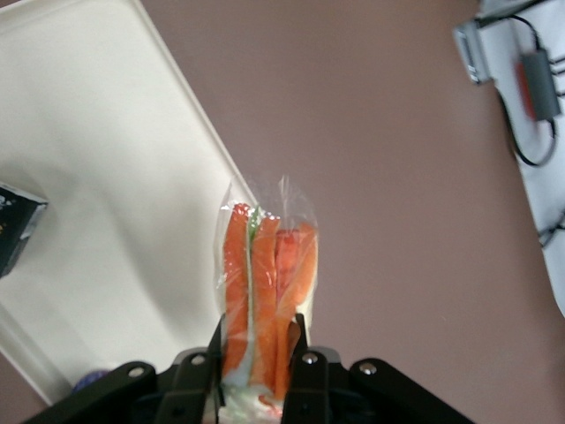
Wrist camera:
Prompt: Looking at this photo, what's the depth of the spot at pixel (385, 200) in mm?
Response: Roughly 424 mm.

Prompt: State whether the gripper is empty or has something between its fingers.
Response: The gripper appears to have a clear plastic package between its fingers.

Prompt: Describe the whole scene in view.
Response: A black gripper at the bottom of the view is at a clear plastic package with long orange pieces inside. To the left is a large off-white tray with a dark boxy item at its left side, all on a brownish surface. At the upper right, a pale surface holds a dark device with black cables.

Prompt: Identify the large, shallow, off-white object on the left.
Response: It looks like a tray with a raised rim.

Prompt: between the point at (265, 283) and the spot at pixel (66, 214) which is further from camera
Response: The spot at pixel (66, 214).

